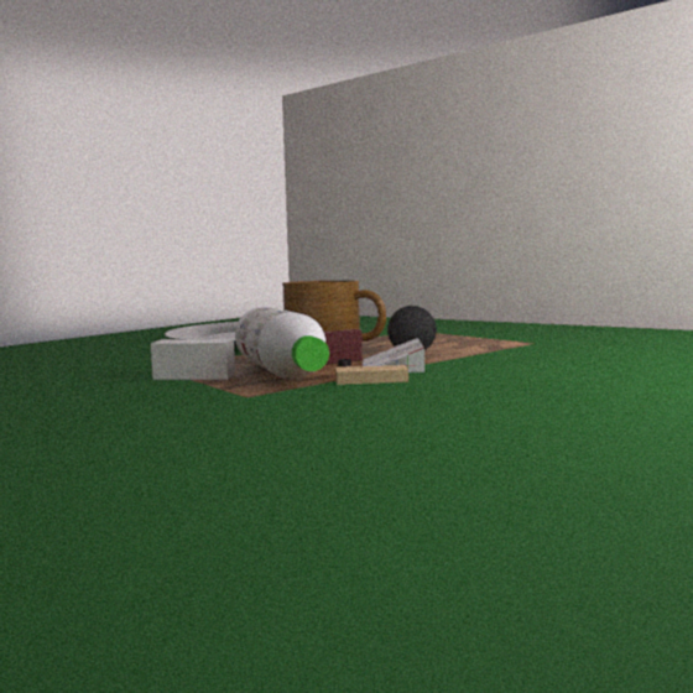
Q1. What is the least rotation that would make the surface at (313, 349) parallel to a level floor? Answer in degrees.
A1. 90°

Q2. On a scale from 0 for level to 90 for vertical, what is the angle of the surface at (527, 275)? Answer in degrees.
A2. 90°

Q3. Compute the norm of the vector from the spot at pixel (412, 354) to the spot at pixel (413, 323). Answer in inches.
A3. 3.4 inches

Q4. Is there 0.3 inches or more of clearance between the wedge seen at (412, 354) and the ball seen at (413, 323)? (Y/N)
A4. N

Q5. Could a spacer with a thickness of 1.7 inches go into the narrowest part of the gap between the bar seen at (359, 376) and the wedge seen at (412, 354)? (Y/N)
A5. N

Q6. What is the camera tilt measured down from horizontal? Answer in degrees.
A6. 8°

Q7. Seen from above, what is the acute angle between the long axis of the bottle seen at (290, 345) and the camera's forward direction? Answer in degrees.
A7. 23°

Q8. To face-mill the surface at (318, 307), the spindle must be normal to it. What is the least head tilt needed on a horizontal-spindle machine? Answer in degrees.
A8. 0°

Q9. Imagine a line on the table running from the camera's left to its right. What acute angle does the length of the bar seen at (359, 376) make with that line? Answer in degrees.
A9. 4°

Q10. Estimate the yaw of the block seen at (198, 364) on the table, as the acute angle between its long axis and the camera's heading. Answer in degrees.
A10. 84°

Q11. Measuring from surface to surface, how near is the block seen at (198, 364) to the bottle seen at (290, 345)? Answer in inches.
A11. 0.5 inches

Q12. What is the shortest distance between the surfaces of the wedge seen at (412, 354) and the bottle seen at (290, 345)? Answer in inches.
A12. 1.8 inches

